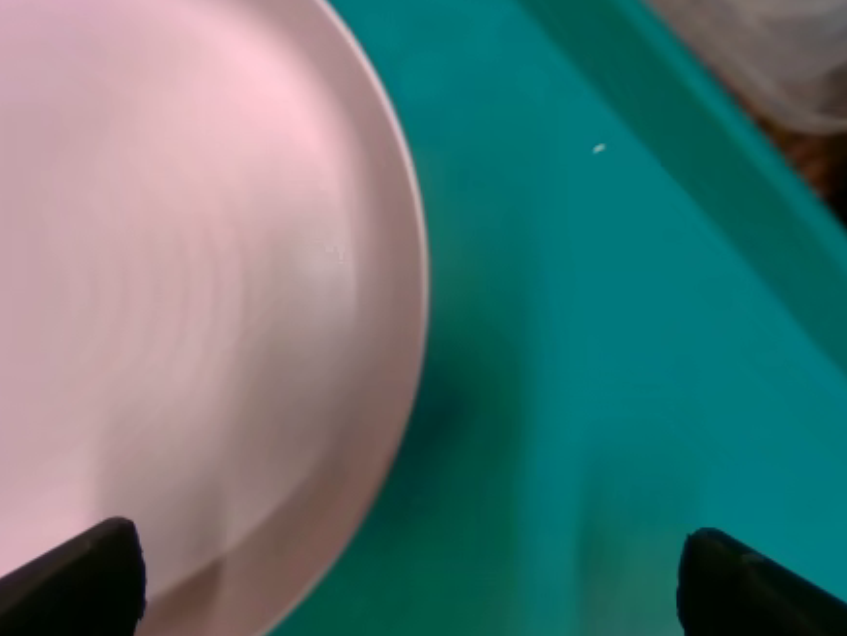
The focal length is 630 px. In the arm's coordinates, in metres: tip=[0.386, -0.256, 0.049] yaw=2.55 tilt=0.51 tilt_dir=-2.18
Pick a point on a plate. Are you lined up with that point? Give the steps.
Plate: at (64, 272)
Spot straight below the gripper: (409, 484)
Gap right in the picture ~ -0.082 m
Gap up in the picture ~ 0.051 m
Picture right, in the arm's axes = (cos(yaw), sin(yaw)) = (cos(2.55), sin(2.55)) = (-0.830, 0.558)
Picture up, in the arm's axes = (-sin(yaw), cos(yaw)) = (-0.558, -0.830)
Move = gap right * picture right + gap up * picture up = -0.082 * (-0.830, 0.558) + 0.051 * (-0.558, -0.830) = (0.040, -0.088) m
Goal = tip + move = (0.386, -0.256) + (0.040, -0.088) = (0.426, -0.344) m
Distance to move = sqrt(0.040**2 + (-0.088)**2) = 0.097 m
Lined up (within 0.02 m)? 0.097 >= 0.02, so no
